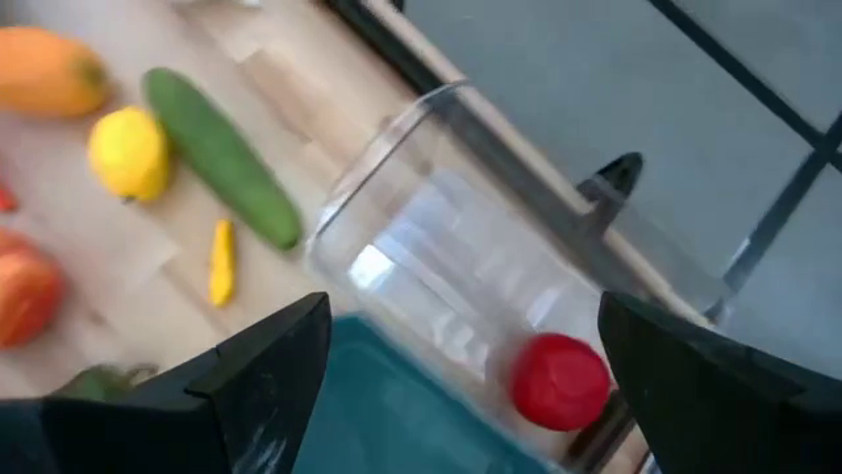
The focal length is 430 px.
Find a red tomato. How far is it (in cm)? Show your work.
Location: (559, 387)
Endpoints: (515, 361), (603, 405)
Span in the image = √((603 - 515)² + (405 - 361)²) = 98 px
Actual span ≈ 6.5 cm
Distance from the camera = focal length × actual span / span in the image = 430 × 6.5 / 98 = 28.5 cm
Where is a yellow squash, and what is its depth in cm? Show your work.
Location: (54, 78)
Endpoints: (55, 33), (55, 116)
Span in the image = 116 - 33 = 83 px
Actual span ≈ 5.6 cm
Distance from the camera = focal length × actual span / span in the image = 430 × 5.6 / 83 = 29.0 cm
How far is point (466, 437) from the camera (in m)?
0.325
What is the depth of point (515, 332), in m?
0.346
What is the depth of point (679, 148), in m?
1.383
